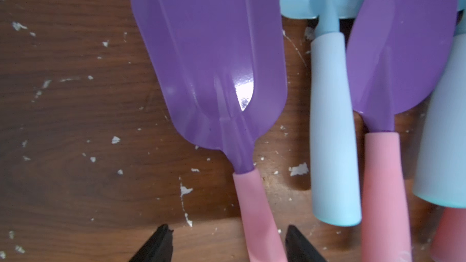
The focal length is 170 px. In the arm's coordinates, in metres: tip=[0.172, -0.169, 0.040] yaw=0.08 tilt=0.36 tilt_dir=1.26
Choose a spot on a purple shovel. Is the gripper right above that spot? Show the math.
Purple shovel: pixel (207, 14)
Where the gripper would land: (220, 195)
Error right in the picture ≈ -0.006 m
Error up in the picture ≈ 0.109 m
Picture right, in the arm's axes = (cos(yaw), sin(yaw)) = (cos(0.08), sin(0.08)) = (0.997, 0.080)
Picture up, in the arm's axes = (-sin(yaw), cos(yaw)) = (-0.080, 0.997)
Move = error right × picture right + error up × picture up = -0.006 × (0.997, 0.080) + 0.109 × (-0.080, 0.997) = (-0.015, 0.108) m
Goal = tip + move = (0.172, -0.169) + (-0.015, 0.108) = (0.157, -0.061) m
Length of the move = √((-0.015)² + 0.108²) = 0.109 m
Lined up (within 0.02 m)? 0.109 ≥ 0.02, so no
